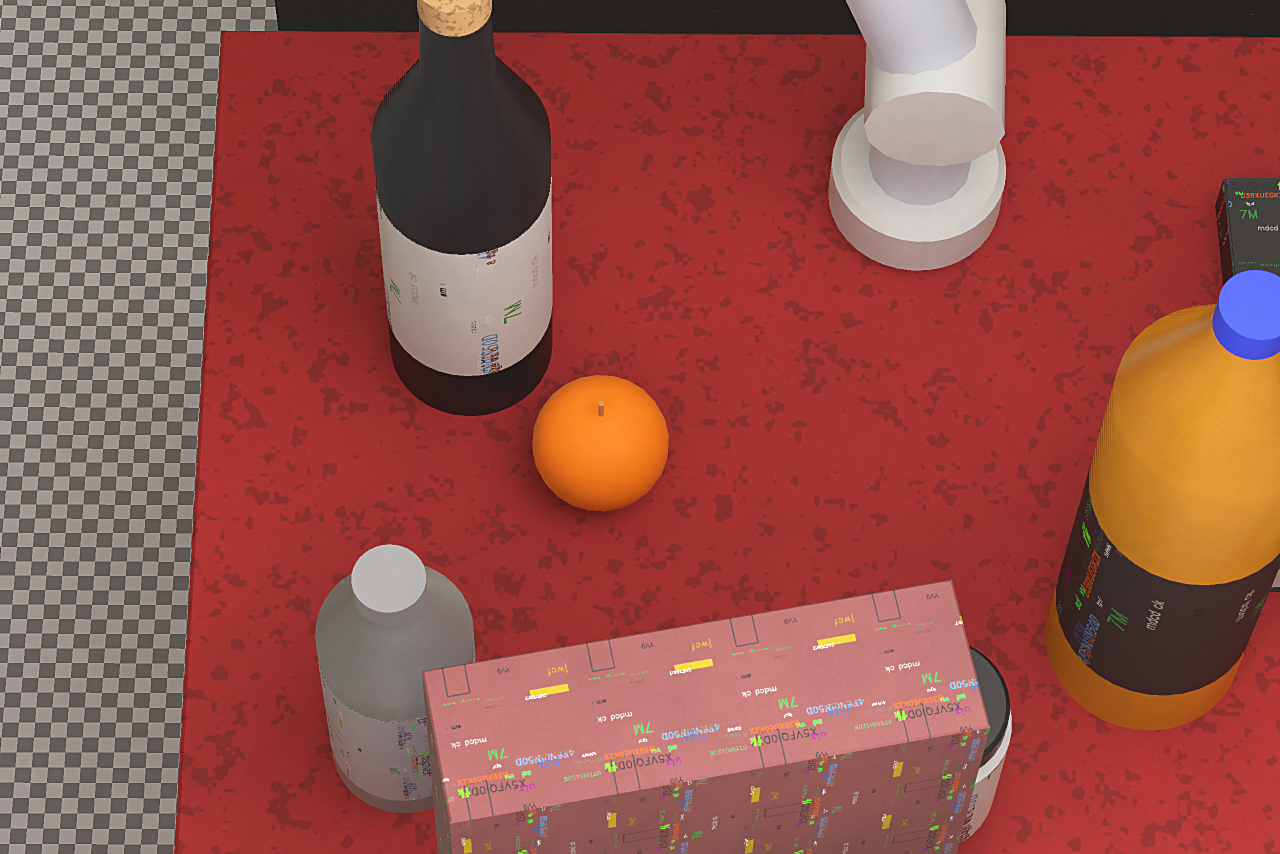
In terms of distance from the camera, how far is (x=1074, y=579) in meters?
1.560

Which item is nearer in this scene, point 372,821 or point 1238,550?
point 1238,550

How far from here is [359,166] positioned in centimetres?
175.2

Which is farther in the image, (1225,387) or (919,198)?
(919,198)

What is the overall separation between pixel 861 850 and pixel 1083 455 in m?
0.347

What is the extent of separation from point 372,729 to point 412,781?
2.28 inches

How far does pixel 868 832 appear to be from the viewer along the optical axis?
1.381 metres

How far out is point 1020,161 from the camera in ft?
5.772

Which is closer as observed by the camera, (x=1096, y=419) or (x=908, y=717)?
(x=908, y=717)

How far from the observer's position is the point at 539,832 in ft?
4.308

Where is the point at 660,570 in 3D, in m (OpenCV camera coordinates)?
(0.009, 0.065, 1.656)

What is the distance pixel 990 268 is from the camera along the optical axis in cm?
173.2

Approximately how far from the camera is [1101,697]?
1609mm

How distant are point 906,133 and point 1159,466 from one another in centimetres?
27.1

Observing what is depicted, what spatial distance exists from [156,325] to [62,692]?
0.280 meters

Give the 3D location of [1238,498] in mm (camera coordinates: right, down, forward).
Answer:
(233, 28, 1417)

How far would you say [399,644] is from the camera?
4.842 feet

